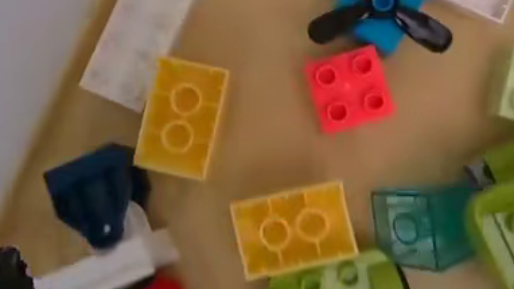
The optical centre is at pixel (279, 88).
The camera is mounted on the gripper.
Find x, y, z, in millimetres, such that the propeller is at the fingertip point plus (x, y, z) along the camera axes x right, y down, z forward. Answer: (44, -71, 130)
